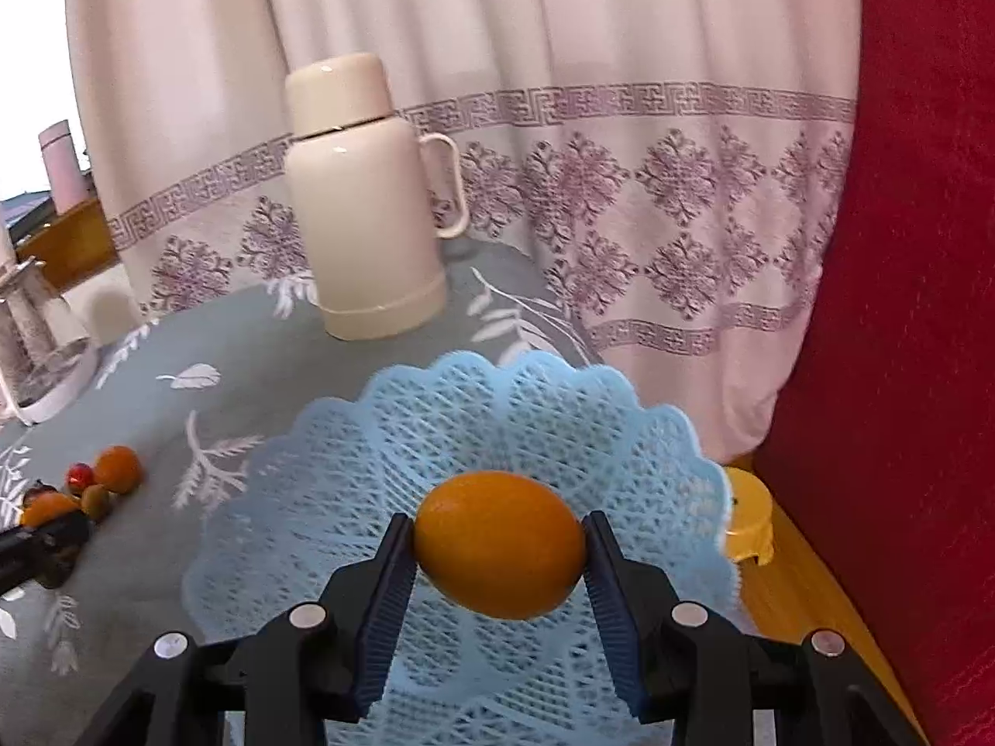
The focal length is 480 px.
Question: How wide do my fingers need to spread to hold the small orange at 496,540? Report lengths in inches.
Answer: It measures about 1.6 inches.

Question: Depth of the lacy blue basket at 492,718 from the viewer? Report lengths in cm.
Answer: Roughly 14.6 centimetres from the viewpoint.

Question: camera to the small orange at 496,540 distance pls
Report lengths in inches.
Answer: Depth: 4.0 inches.

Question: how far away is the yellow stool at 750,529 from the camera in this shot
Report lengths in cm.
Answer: The yellow stool at 750,529 sits about 83.7 centimetres away.

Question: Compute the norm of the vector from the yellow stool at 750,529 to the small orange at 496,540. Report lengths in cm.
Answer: Approximately 92.0 centimetres.

